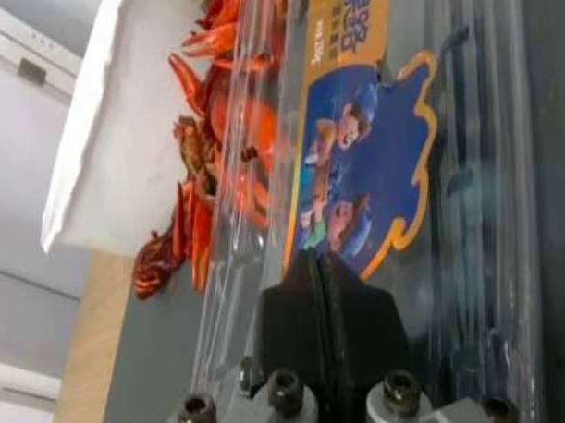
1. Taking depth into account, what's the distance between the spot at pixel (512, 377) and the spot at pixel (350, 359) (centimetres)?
The distance is about 4.7 centimetres.
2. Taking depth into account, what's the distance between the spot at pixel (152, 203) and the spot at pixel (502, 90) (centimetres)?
The distance is about 29.2 centimetres.
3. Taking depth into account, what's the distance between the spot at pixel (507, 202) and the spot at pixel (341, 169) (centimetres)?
The distance is about 6.4 centimetres.
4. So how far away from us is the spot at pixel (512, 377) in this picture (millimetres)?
Around 114 millimetres.
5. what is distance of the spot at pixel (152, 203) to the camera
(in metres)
Roughly 0.373 metres.
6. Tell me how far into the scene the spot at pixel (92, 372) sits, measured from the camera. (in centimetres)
I'd estimate 52.9 centimetres.
